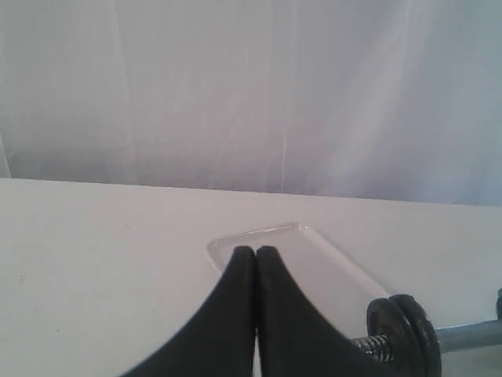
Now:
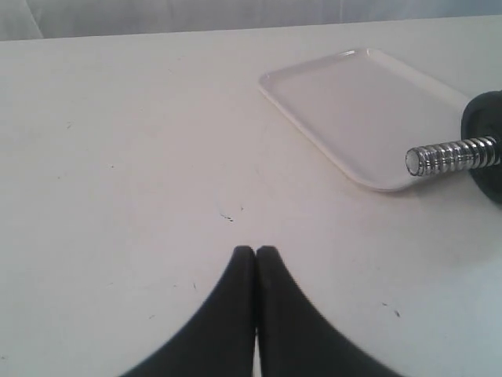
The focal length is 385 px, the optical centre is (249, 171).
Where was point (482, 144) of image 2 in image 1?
[379, 343]
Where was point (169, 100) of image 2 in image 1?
[123, 259]
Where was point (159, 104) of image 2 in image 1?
[114, 263]
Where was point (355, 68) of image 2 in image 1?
[290, 242]
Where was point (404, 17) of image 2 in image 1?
[333, 193]
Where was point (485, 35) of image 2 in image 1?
[395, 220]
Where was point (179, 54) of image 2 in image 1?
[139, 209]
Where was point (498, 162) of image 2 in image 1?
[392, 359]
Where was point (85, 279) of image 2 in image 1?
out of view
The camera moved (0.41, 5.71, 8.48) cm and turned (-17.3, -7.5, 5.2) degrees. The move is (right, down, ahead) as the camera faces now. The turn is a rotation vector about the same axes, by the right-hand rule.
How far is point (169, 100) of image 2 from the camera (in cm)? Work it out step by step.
Match in image 1: (123, 259)
Lens distortion: small
Corrected for the turn = (123, 259) rotated by (17.3, 7.5, -5.2) degrees = (182, 148)
Shift in y = 148 − 100 = 48 px
Pixels from centre = 148 − 171 = -23 px
Depth = (focal length × move down − pixels from centre × move ahead) ÷ shift = (385 × 5.71 − (-23) × 8.48) ÷ 48 = (2198.35 − (-195.04)) ÷ 48 = 2393.39 ÷ 48 = 49.9 cm
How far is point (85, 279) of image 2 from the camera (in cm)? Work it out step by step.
Match in image 1: out of view, so can't triangulate
Depth ≈ 28.4 cm
